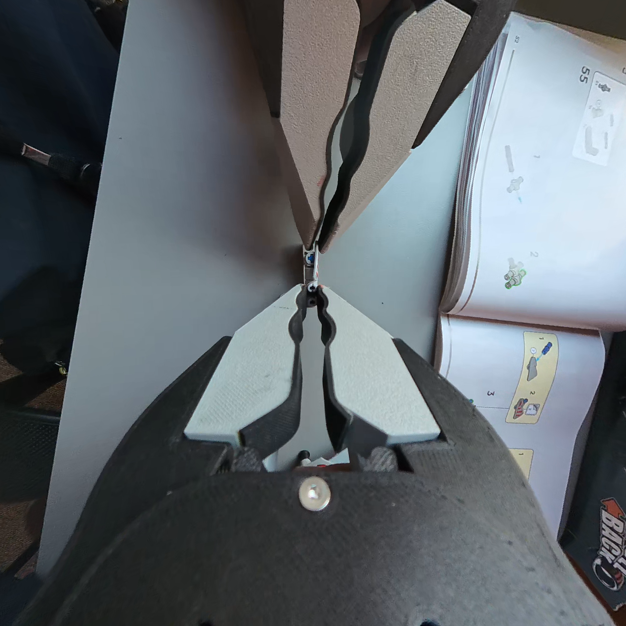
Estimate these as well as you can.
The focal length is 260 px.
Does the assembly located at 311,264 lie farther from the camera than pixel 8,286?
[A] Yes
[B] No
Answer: B
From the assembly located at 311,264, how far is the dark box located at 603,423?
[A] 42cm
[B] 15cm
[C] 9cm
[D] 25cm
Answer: D
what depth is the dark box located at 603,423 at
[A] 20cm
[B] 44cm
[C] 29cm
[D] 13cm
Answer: A
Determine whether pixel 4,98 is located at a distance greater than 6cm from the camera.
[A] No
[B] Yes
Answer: B
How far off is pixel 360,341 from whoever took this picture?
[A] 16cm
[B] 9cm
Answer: B
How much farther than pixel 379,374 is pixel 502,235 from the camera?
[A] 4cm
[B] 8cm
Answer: B
